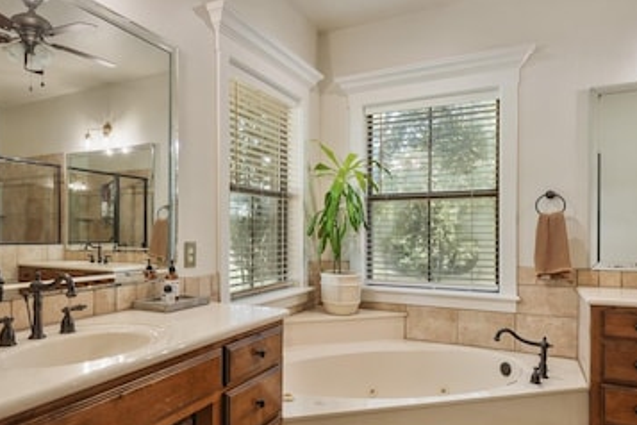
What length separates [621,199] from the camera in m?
3.08

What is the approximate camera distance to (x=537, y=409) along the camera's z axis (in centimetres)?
245

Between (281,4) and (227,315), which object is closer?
(227,315)

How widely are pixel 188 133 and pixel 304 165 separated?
1.35 meters

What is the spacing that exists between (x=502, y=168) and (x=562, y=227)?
513 mm

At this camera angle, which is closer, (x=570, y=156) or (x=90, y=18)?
(x=90, y=18)

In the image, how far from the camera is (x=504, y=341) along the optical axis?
3.16 meters

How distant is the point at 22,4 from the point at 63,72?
0.81 ft

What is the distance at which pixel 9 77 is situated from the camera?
1.49 metres

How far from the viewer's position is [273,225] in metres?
3.25

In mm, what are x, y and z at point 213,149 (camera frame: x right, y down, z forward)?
(-559, -325, 2435)

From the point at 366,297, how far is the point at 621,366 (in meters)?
1.54

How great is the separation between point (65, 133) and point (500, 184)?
2635 millimetres

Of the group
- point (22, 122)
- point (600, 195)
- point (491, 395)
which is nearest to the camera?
point (22, 122)

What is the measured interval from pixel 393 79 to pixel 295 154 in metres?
0.87

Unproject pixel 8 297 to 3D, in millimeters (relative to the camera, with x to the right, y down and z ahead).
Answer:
(-1006, 274, 1415)

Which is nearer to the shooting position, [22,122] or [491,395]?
[22,122]

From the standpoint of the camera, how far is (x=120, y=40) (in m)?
1.89

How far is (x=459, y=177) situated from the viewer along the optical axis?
11.2 feet

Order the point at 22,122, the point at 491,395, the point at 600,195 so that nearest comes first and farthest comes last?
the point at 22,122
the point at 491,395
the point at 600,195

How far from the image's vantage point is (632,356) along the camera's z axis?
2481 mm

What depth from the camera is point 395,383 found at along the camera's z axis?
3.03 meters

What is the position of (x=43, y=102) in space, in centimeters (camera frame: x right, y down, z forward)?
(-98, -39, 159)
